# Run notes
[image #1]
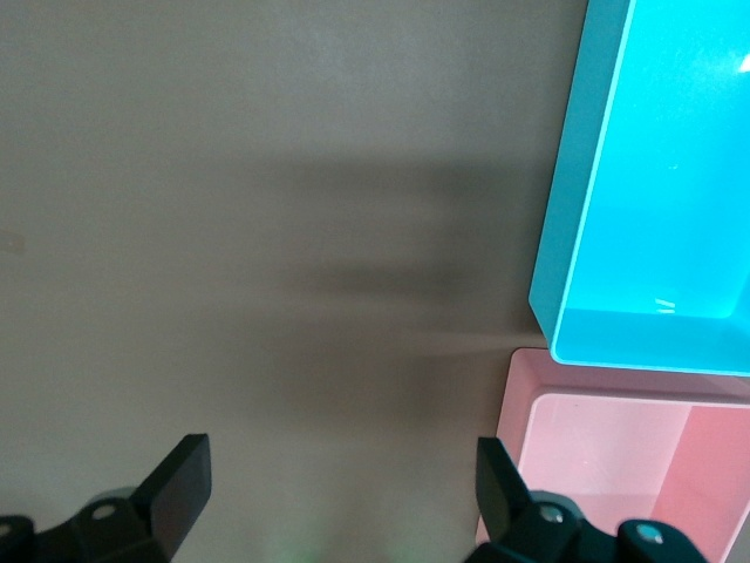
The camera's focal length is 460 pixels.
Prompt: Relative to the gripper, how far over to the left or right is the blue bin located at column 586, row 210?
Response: 17.3 centimetres right

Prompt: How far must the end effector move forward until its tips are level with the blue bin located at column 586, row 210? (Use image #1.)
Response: 19.5 centimetres

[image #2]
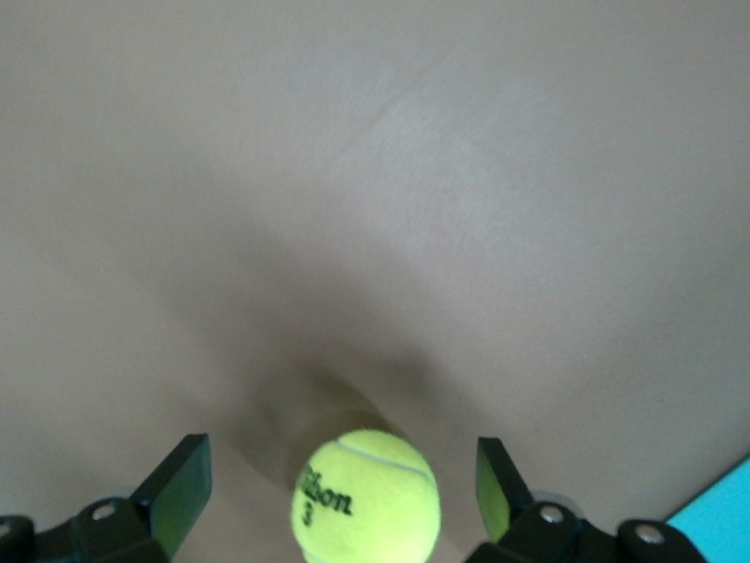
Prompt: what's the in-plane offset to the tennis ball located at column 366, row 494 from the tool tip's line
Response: 0.6 centimetres right, 2.0 centimetres down

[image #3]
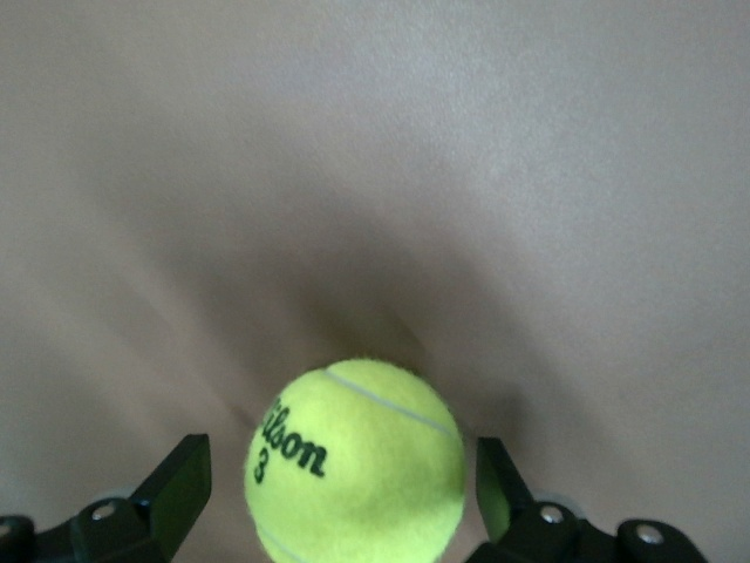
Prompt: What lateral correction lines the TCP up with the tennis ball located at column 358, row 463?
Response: 0.5 centimetres right

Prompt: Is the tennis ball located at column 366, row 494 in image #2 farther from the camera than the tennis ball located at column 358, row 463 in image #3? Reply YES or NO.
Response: YES

